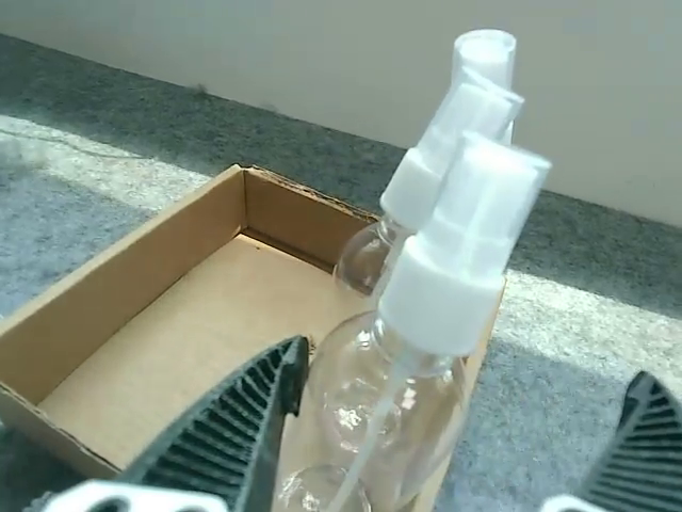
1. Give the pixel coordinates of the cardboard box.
column 118, row 289
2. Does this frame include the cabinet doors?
no
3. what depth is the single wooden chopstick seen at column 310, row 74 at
This photo doesn't show any single wooden chopstick.
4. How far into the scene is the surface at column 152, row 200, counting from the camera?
29.3cm
